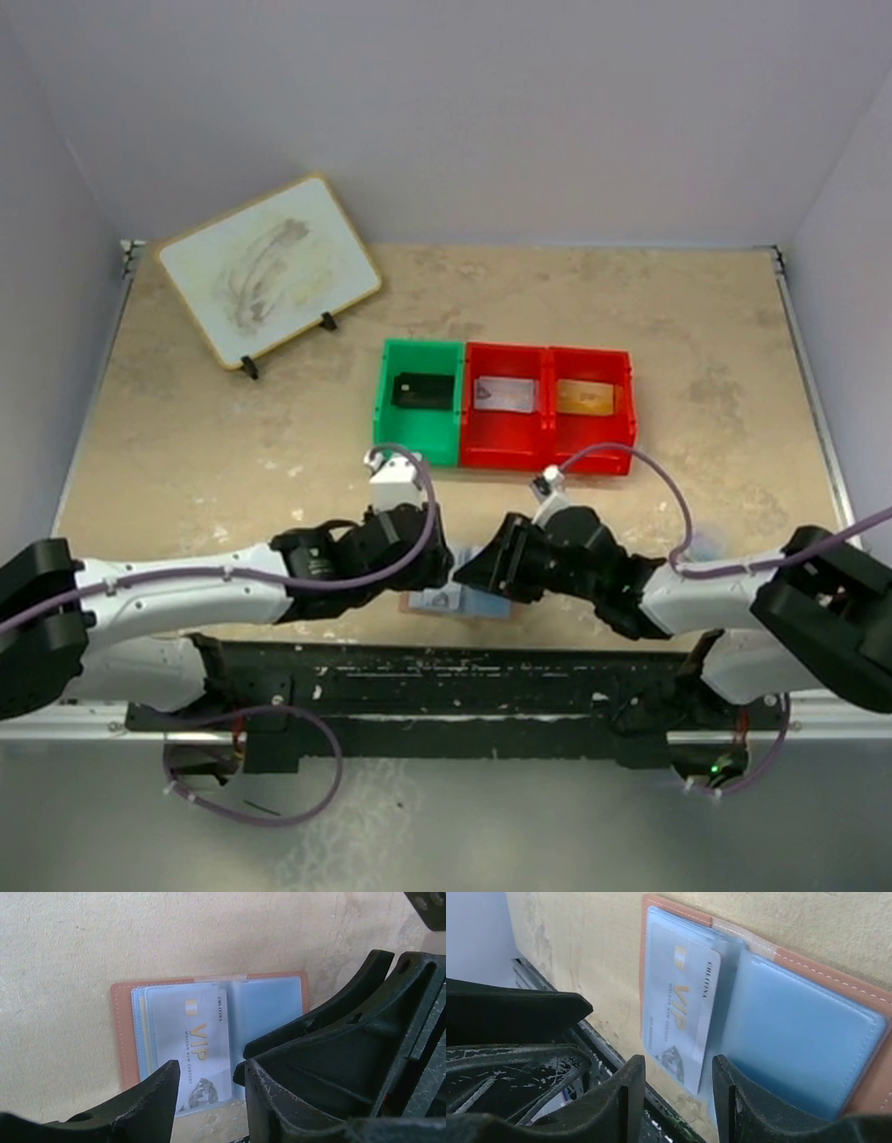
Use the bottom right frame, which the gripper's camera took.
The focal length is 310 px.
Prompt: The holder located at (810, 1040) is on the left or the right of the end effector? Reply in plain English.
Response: Right, judging by the image.

